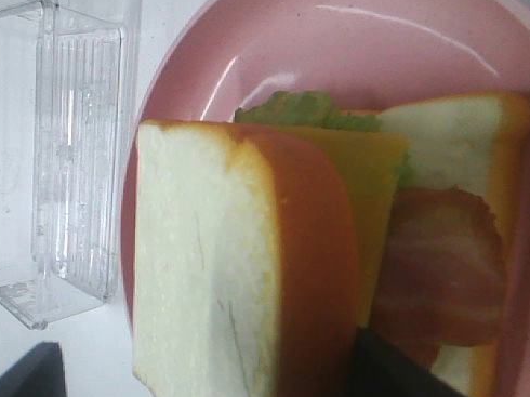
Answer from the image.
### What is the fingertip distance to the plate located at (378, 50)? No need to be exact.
~13 cm

